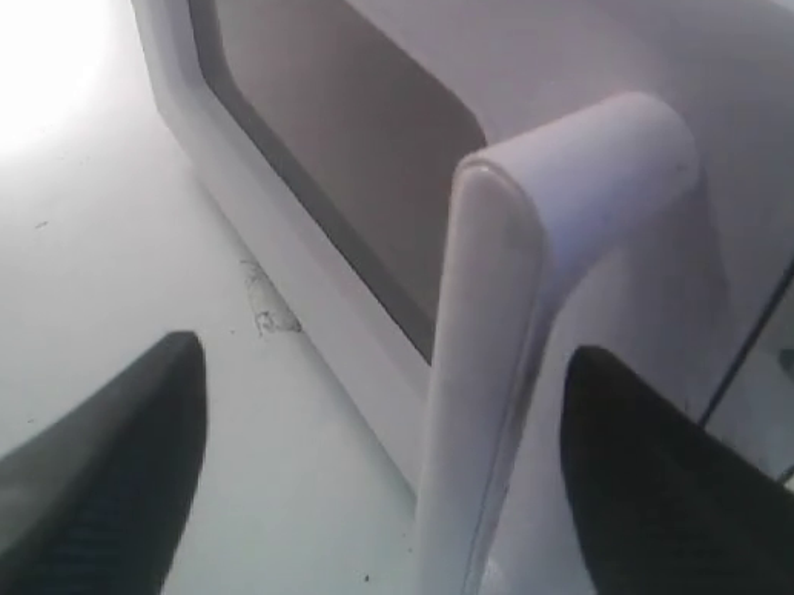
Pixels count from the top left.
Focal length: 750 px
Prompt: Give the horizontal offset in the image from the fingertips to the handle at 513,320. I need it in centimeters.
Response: Right by 1.6 cm

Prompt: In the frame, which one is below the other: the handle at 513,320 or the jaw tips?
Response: The jaw tips

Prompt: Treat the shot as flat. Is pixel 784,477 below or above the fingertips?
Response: Below

